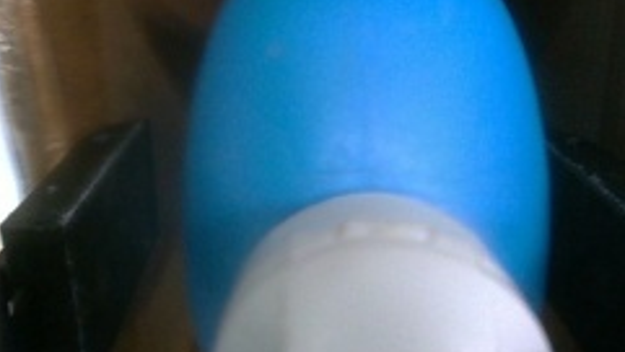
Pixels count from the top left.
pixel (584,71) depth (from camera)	0.110 m
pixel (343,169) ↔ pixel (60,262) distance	0.036 m
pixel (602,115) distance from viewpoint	0.091 m
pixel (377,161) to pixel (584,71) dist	0.062 m
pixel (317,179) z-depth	0.070 m
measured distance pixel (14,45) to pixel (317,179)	0.048 m
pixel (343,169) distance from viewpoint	0.070 m
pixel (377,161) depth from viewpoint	0.070 m
